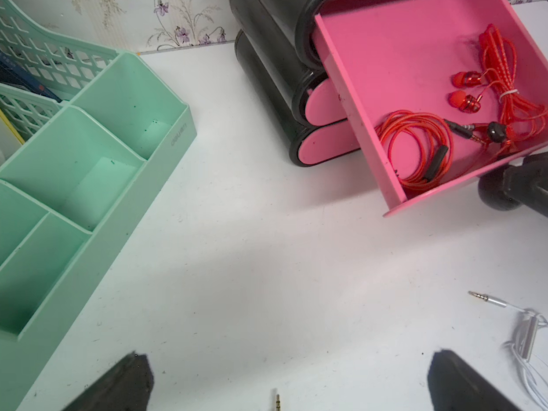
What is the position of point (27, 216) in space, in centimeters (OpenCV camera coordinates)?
(-20.1, 0.8, 25.6)

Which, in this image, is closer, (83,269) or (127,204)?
(83,269)

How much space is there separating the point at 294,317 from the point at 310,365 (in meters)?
0.037

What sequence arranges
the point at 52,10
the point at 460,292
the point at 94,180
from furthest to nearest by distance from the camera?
the point at 52,10 > the point at 94,180 > the point at 460,292

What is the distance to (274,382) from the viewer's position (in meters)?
0.238

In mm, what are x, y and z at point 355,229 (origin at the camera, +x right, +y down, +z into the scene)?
(85, 23, 304)

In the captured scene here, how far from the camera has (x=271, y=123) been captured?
380mm

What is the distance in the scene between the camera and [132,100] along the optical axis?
336 millimetres

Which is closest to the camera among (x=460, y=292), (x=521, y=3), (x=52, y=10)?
(x=460, y=292)

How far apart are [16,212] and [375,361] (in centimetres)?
31.1

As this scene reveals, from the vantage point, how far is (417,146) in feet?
0.708

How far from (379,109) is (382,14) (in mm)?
86

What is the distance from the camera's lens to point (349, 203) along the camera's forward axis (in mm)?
319

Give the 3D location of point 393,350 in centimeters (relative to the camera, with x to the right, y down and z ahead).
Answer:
(10.2, 11.4, 24.7)

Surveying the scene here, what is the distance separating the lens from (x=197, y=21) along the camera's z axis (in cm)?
47.1

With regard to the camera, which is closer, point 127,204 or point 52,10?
point 127,204

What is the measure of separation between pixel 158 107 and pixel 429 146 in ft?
0.974

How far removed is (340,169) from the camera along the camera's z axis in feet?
1.126

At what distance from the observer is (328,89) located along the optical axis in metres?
0.248

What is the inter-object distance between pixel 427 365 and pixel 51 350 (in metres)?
0.303

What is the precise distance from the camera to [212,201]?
1.059 ft

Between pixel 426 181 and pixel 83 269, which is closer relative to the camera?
pixel 426 181

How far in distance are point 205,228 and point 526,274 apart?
32.2 cm
